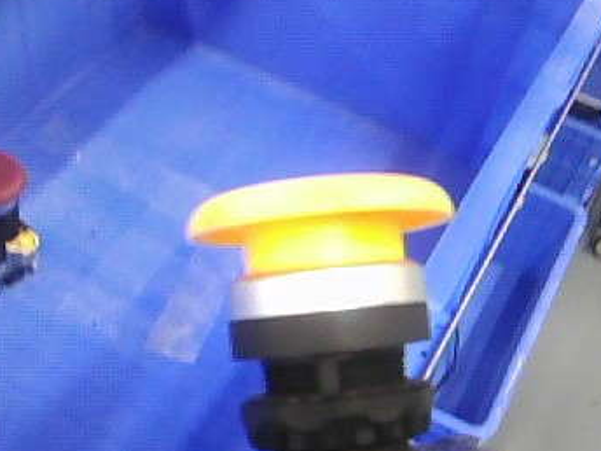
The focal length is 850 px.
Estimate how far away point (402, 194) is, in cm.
10.8
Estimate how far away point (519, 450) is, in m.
1.37
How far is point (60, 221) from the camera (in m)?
0.53
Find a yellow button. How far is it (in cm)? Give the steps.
Position in the image: (310, 222)
Edges: (189, 235), (454, 209)
Span in pixels = √((454 − 189)² + (235 − 209)²) = 266 px
Actual span ≈ 3.5 cm
Depth = focal length × actual span / span in pixels = 850 × 3.5 / 266 = 11.2 cm
